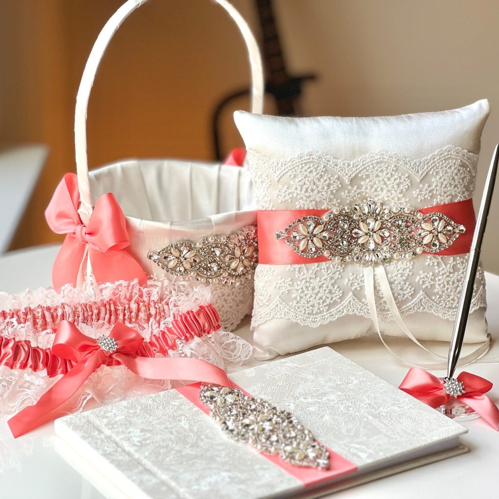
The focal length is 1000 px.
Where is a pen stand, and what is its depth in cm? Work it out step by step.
Location: (457, 409)
Edge pixels: (438, 378), (475, 418)
Span in the image = √((475 - 438)² + (418 - 378)²) = 54 px
Actual span ≈ 3.8 cm
Depth = focal length × actual span / span in the image = 1000 × 3.8 / 54 = 70.4 cm
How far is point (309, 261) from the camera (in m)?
0.748
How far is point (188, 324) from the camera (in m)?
0.726
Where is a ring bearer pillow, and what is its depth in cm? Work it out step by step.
Location: (364, 227)
Edge pixels: (294, 351), (424, 113)
Span in the image = √((424 - 294)² + (351 - 113)²) = 271 px
Actual span ≈ 20.4 cm
Depth = focal length × actual span / span in the image = 1000 × 20.4 / 271 = 75.3 cm
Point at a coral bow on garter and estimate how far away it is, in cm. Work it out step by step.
Location: (106, 356)
Edge pixels: (7, 422), (220, 368)
Span in the image = √((220 - 7)² + (422 - 368)²) = 220 px
Actual span ≈ 15.1 cm
Depth = focal length × actual span / span in the image = 1000 × 15.1 / 220 = 68.6 cm
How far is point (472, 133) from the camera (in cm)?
76.0
